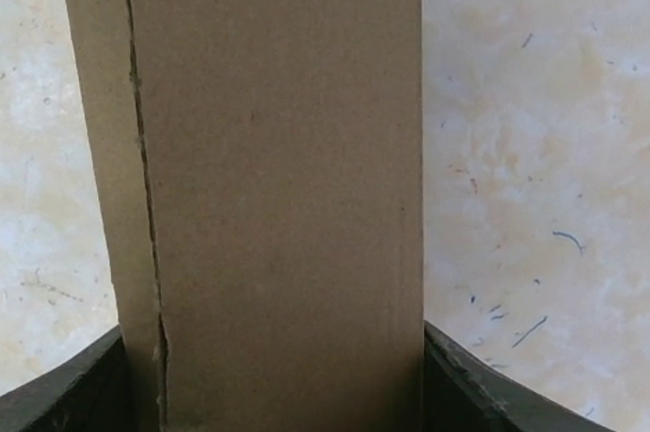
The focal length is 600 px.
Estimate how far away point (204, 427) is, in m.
0.10
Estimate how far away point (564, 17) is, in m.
0.28
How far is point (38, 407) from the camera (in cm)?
8.8
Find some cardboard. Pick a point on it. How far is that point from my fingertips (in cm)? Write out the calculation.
Where the fingertips would meet: pixel (282, 332), depth ≈ 14.9 cm
Cardboard: pixel (247, 15), depth ≈ 9.2 cm
Forward = object depth - fingertip depth = 9.2 - 14.9 = -5.7 cm
Right of the fingertips ≈ -0.4 cm
Down from the fingertips ≈ -5.6 cm
Total distance = √(forward² + right² + down²) = √((-5.7)² + (-0.4)² + (-5.6)²) = 8.0 cm
